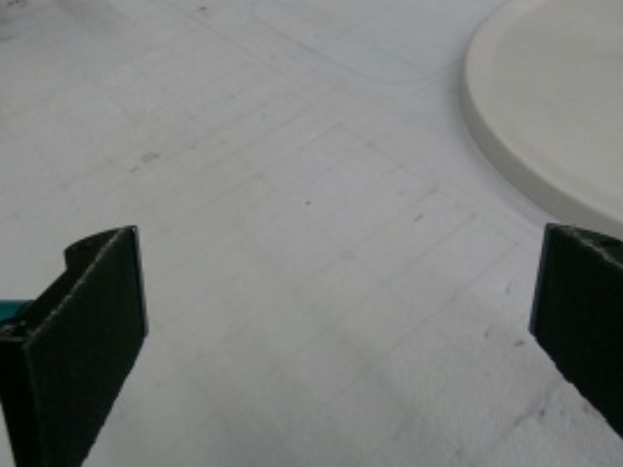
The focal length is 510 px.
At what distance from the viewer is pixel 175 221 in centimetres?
20.6

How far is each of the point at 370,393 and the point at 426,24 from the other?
0.722ft

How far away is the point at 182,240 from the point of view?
0.200 m

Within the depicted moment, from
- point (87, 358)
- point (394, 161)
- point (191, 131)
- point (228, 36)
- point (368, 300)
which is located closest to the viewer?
point (87, 358)

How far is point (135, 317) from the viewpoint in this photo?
0.094 m

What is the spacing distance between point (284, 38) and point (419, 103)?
0.099 metres

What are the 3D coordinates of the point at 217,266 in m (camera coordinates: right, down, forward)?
(-0.036, 0.012, 0.190)

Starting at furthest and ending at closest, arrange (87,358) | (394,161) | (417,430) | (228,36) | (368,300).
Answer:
(228,36) → (394,161) → (368,300) → (417,430) → (87,358)

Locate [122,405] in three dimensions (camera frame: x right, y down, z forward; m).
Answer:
(-0.060, 0.055, 0.157)

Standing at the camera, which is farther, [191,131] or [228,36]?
[228,36]

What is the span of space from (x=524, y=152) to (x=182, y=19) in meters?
0.233

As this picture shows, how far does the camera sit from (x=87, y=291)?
0.248 ft

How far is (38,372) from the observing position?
6.2 cm

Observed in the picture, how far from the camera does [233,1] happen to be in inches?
13.09

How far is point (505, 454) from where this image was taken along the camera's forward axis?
5.43 inches

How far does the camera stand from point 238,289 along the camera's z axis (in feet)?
0.598

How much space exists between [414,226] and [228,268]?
72 mm

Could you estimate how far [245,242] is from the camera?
0.645 feet

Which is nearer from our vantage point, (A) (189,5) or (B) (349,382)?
(B) (349,382)

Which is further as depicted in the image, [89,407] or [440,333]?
[440,333]

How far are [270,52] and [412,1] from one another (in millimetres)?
95

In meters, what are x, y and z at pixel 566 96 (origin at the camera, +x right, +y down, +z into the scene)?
(0.105, -0.057, 0.214)

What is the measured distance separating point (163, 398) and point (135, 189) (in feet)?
0.334
